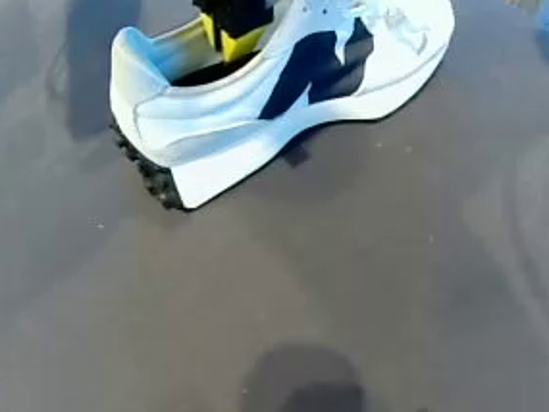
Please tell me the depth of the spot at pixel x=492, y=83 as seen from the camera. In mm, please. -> 325 mm
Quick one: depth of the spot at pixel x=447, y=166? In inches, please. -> 11.1 in
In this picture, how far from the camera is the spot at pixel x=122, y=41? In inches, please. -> 8.2 in
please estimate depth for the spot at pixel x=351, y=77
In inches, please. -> 10.9 in
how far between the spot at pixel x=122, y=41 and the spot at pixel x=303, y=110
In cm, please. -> 13.3 cm
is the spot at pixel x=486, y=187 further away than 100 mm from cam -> yes
